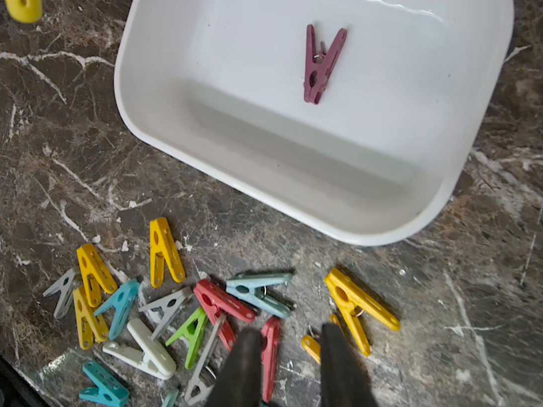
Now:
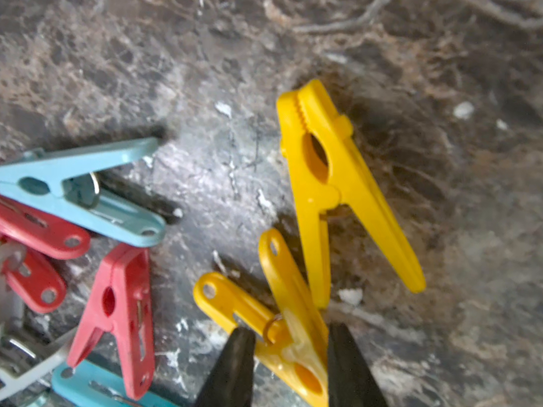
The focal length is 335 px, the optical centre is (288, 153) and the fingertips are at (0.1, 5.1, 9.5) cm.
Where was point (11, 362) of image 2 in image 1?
[205, 379]
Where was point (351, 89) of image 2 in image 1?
[364, 261]
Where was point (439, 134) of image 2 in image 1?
[395, 280]
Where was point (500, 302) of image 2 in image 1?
[426, 353]
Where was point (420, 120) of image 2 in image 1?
[388, 274]
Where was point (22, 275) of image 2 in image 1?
[224, 331]
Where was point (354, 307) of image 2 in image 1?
[368, 355]
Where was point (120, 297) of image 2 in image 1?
[269, 342]
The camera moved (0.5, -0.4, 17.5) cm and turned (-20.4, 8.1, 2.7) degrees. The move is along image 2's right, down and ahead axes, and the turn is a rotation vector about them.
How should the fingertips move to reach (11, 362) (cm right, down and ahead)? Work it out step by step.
Same point in image 1: (205, 379)
Lens distortion: small
Without the rotation = (205, 379) rotated by (20.4, -8.1, -2.7) degrees = (176, 243)
Parallax in x = 176 - 11 = 165 px
Pixels from centre = 176 - 288 = -112 px
Depth = (focal length * move right - pixels from centre * move ahead) / parallax = (335 * 0.5 - (-112) * 17.5) / 165 = (167.5 - (-1960)) / 165 = 2127.5 / 165 = 12.9 cm
Right of the camera ~ -10.7 cm
Down from the camera ~ 7.6 cm
From the fingertips = (right, down, depth) - fingertips = (-10.7, 7.6, 12.9) - (0.1, 5.1, 9.5) = (-10.8, 2.5, 3.4) cm
Is that point where the fingertips would close? no
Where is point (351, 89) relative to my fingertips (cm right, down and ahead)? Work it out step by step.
Same point in image 1: (364, 261)
Lens distortion: small, but non-square pixels can throw off triangulation
Estimated depth ~ 8.4 cm
Right of the camera = (x - centre x) * depth / focal length = (351 - 288) * 8.4 / 335 = 1.6 cm
Down from the camera = (y - centre y) * depth / focal length = (89 - 153) * 8.4 / 335 = -1.6 cm
From the fingertips = (right, down, depth) - fingertips = (1.6, -1.6, 8.4) - (0.1, 5.1, 9.5) = (1.5, -6.7, -1.1) cm
Is that point where the fingertips would close? no
